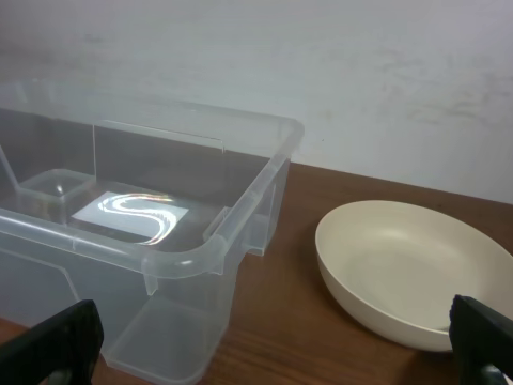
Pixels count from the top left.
For this image, determine the depth of the container at 105,193. I need it in cm. Format: JSON
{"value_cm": 47.9}
The container at 105,193, left or right of the fingertips, and how much? I need it in cm. Format: JSON Positive means left.
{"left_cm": 22.7}
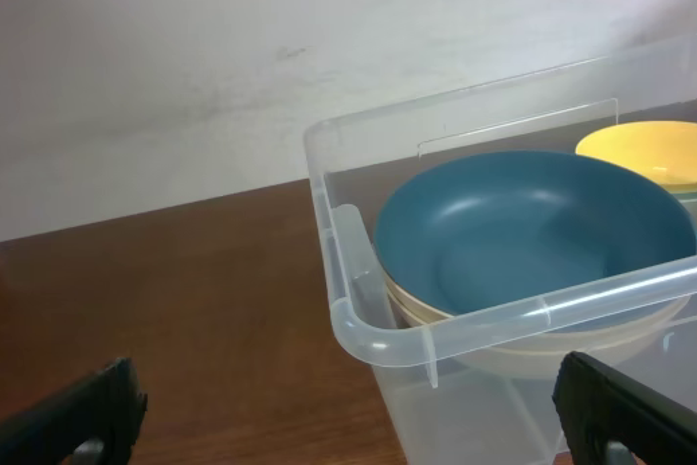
For this image, determine the depth of the blue bowl at 510,225. I need it in cm. Format: JSON
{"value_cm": 37.3}
The container at 473,415, left or right of the fingertips, and how much? I need it in cm. Format: JSON Count left as positive.
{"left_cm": -7.2}
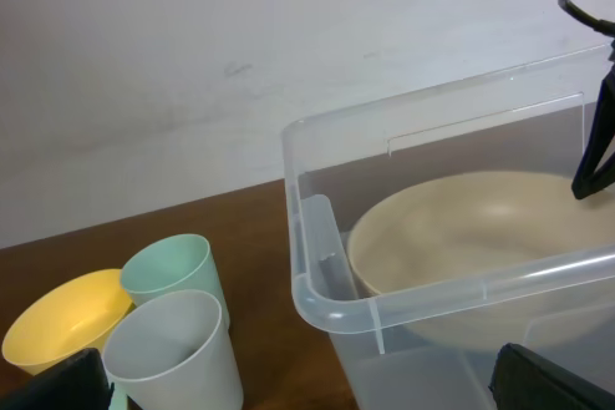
For this image, determine the depth of the container at 501,120. I need it in cm. Format: JSON
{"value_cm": 38.7}
The green cup at 172,267, left or right of the fingertips, and how much? I need it in cm. Format: JSON Positive means left.
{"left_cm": 11.9}
